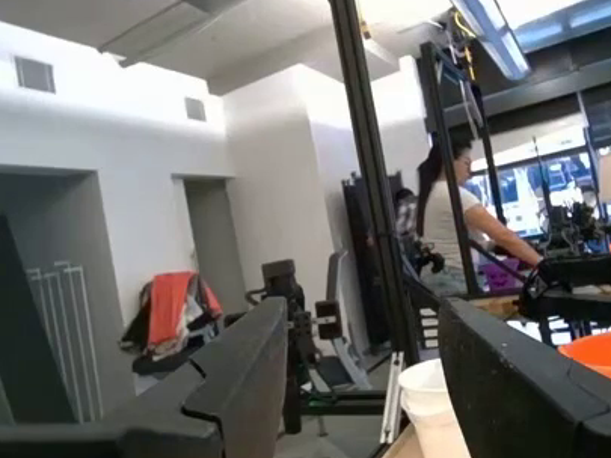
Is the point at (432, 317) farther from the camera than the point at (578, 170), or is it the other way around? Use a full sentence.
Depth comparison of the point at (432, 317) and the point at (578, 170): the farther is the point at (578, 170).
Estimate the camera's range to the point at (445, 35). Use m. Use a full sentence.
The distance from the camera to the point at (445, 35) is 3.92 m.
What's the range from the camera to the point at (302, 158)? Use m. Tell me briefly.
The depth of the point at (302, 158) is 4.04 m.
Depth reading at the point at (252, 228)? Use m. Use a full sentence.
From the viewpoint of this photo, the point at (252, 228) is 4.28 m away.
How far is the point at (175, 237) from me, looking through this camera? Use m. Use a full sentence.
The z-distance from the camera to the point at (175, 237) is 3.87 m.
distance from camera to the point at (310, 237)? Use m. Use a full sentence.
In camera coordinates, the point at (310, 237) has a depth of 4.01 m.
